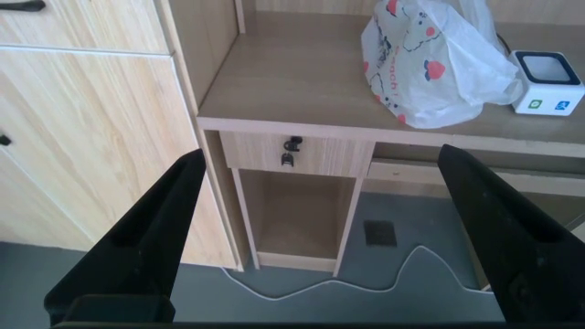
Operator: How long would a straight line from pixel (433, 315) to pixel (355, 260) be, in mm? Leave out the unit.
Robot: 290
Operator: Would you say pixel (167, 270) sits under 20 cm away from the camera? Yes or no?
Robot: Yes
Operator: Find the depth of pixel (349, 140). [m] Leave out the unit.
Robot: 0.540
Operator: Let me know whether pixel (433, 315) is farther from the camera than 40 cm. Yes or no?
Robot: Yes
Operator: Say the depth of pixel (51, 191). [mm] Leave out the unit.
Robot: 730
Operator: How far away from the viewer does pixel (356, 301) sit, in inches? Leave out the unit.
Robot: 38.0
